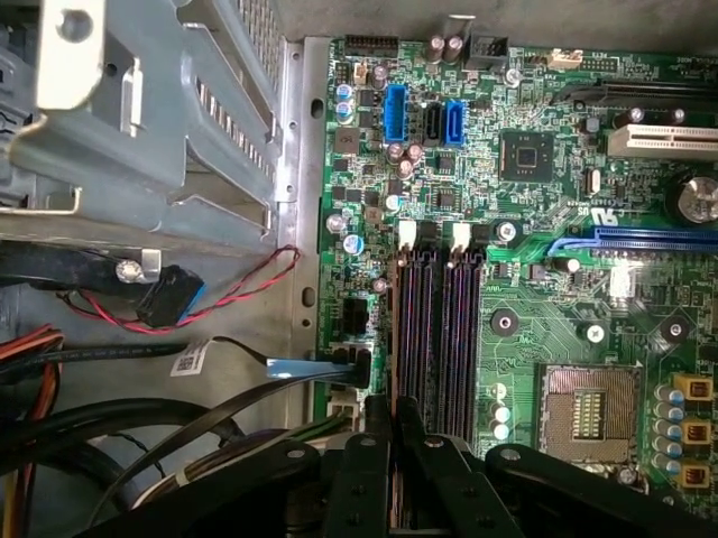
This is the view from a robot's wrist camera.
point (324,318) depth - 0.189 m
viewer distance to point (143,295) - 0.141 m
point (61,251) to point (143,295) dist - 0.032 m
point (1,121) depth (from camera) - 0.180 m
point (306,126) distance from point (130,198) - 0.139 m
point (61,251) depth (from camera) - 0.112 m
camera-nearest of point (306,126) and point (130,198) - Point (130,198)
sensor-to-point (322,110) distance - 0.197 m
